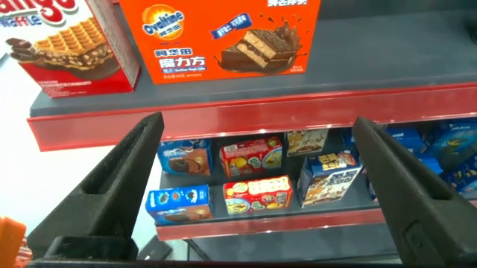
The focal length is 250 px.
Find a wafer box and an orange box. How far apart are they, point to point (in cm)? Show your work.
Wafer box: at (71, 45), depth ≈ 23.3 cm
Orange box: at (223, 37), depth ≈ 24.6 cm
Offset across the image ≈ 14.6 cm
Depth offset = 24.6 − 23.3 = 1.3 cm
Total distance = √(offset across the image² + depth offset²) = √(14.6² + 1.3²) = 14.7 cm
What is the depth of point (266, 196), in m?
0.56
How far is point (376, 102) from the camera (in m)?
0.27
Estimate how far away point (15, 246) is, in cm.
34.3
